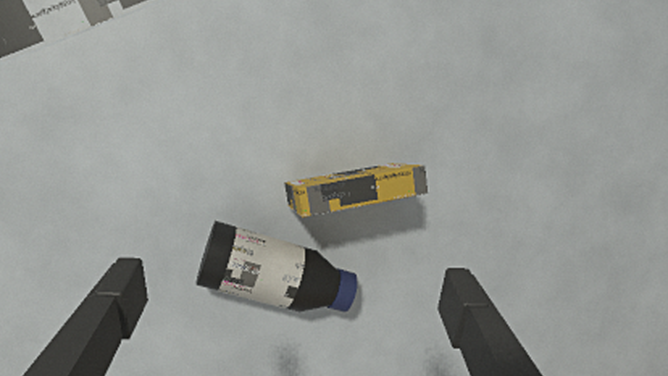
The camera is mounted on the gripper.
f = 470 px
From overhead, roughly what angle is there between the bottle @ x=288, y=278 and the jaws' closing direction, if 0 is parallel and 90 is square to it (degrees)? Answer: 16
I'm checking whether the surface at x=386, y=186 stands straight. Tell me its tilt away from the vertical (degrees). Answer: 90
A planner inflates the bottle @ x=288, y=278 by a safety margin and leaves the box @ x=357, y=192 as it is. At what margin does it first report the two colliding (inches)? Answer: 0.9
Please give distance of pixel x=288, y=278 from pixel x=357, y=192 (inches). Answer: 2.9
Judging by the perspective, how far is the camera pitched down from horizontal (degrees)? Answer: 75
